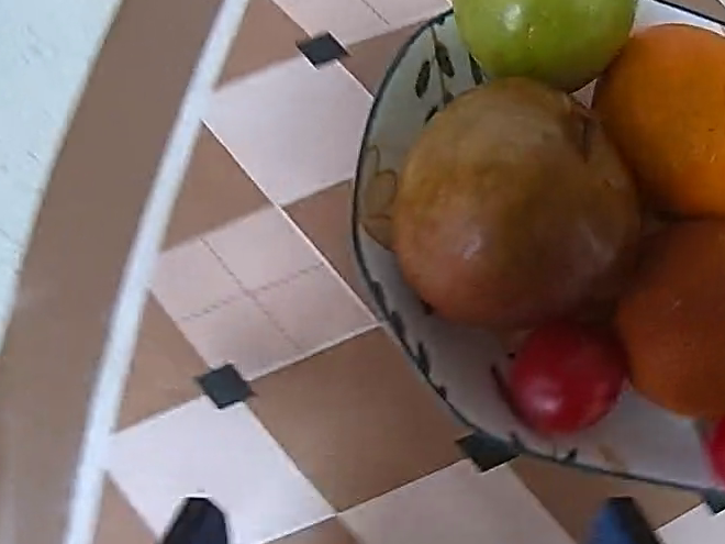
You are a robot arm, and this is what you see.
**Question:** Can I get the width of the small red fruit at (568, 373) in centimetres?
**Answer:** 3.1 centimetres

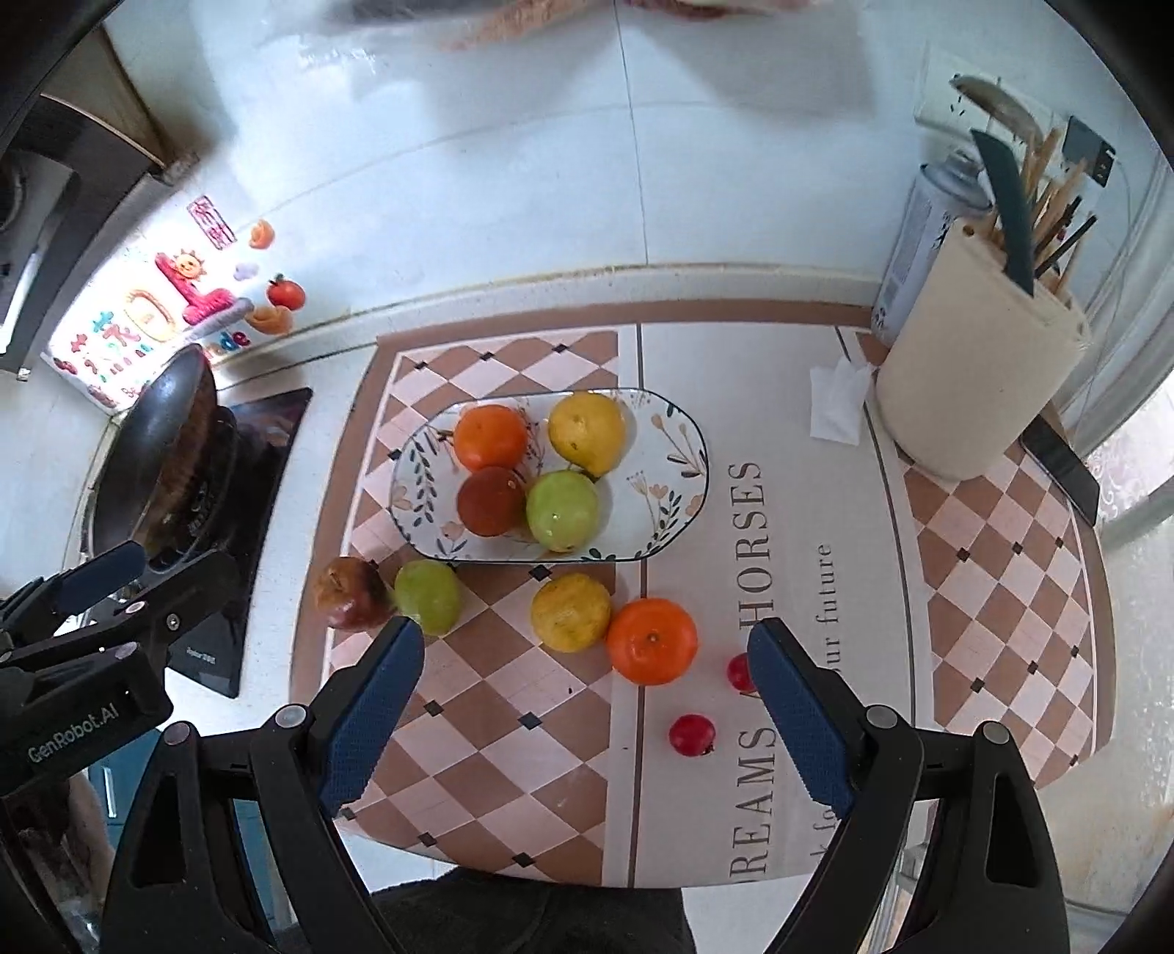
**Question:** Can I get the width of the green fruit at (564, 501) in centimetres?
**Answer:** 5.3 centimetres

